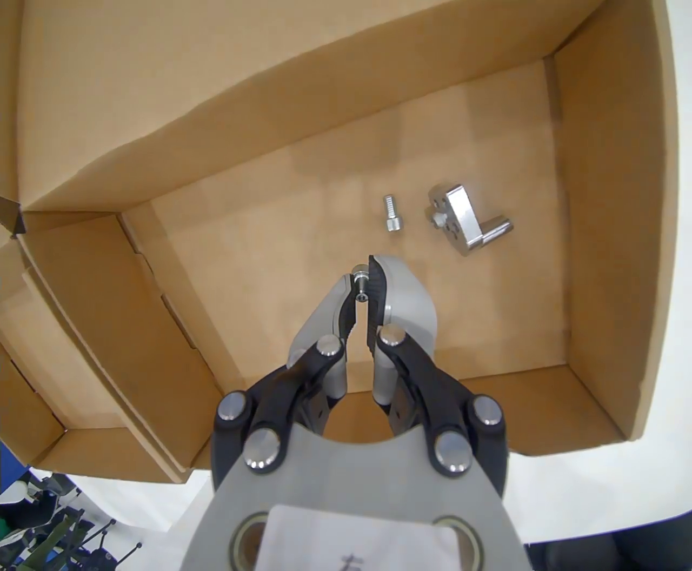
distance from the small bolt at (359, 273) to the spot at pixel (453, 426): 77 millimetres
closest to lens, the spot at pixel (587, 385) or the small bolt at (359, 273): the small bolt at (359, 273)
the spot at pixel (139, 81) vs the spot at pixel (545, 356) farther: the spot at pixel (545, 356)
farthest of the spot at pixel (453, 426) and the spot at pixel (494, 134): the spot at pixel (494, 134)
